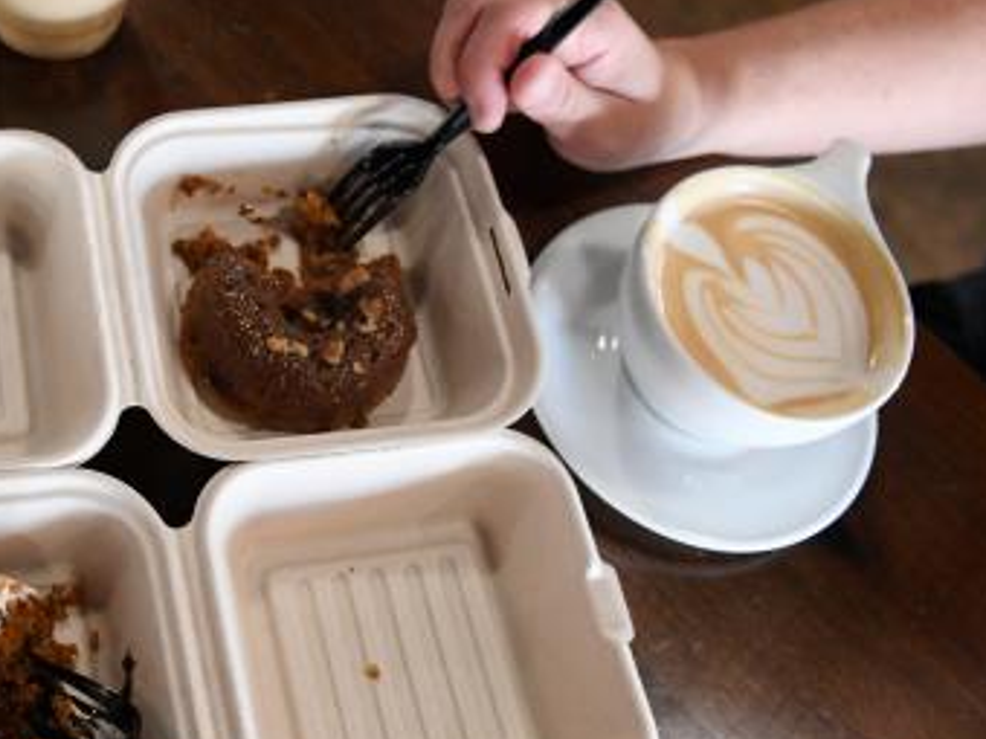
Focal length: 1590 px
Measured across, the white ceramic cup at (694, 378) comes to 4.1 in.
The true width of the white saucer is 5.2 in.
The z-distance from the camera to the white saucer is 22.7 in.
